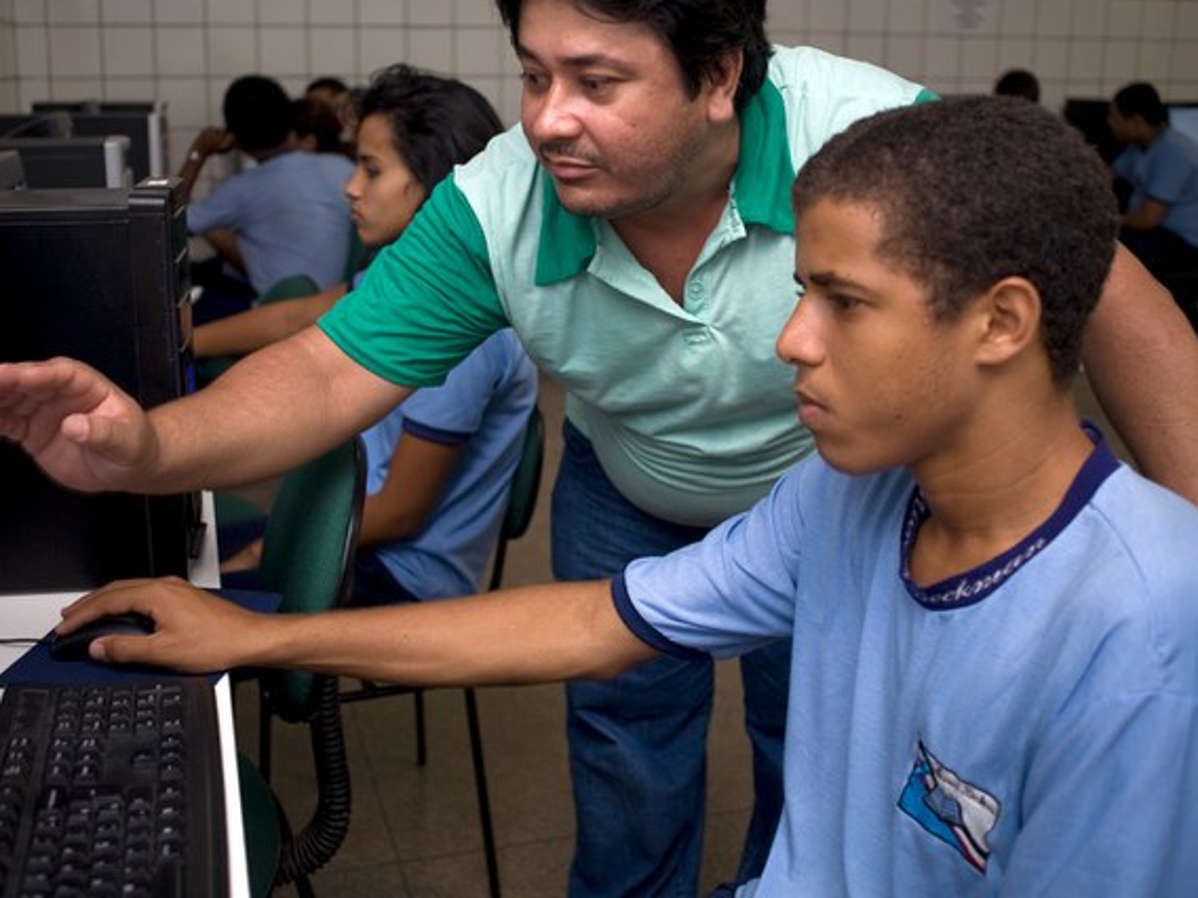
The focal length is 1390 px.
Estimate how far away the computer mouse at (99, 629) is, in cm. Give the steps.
Edge pixels: (51, 656), (149, 618)
Real span ≈ 8.3 cm
Span in pixels = √((149 - 51)² + (656 - 618)²) = 105 px
Depth = focal length · real span / span in pixels = 1390 · 8.3 / 105 = 109.9 cm
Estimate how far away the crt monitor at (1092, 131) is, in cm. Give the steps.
Edge pixels: (1066, 99), (1119, 153)
Real span ≈ 32.2 cm
Span in pixels = √((1119 - 1066)² + (153 - 99)²) = 76 px
Depth = focal length · real span / span in pixels = 1390 · 32.2 / 76 = 588.9 cm
